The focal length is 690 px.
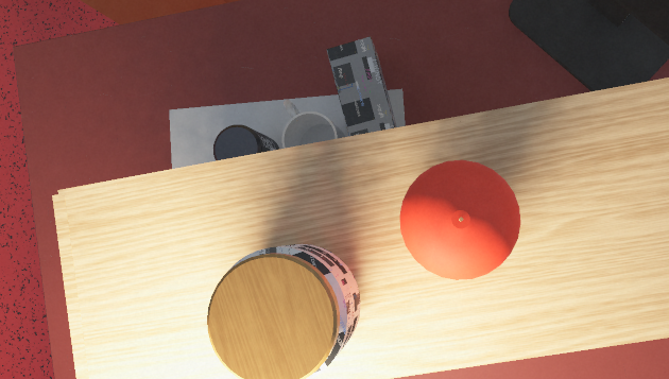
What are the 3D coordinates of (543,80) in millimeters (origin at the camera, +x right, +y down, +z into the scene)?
(302, -158, 978)

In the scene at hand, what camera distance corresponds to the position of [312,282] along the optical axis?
1.380 feet

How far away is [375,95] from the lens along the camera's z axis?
91.1cm

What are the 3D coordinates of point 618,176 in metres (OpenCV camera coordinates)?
(0.205, -0.009, 0.487)

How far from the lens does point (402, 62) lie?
1.01m

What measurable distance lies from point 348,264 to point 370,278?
0.02 meters

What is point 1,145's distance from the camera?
5.857 feet

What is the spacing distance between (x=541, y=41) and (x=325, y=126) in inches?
13.20

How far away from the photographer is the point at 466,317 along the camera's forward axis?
499mm

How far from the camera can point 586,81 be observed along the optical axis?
95.8cm

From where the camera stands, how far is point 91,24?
69.44 inches

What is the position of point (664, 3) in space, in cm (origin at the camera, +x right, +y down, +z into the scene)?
(38.4, -21.7, 78.0)

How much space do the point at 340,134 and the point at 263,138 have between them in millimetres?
105

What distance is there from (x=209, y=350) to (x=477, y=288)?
208 mm

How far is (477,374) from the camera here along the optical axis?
97.2 cm

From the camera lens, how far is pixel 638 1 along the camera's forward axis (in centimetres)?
82.3
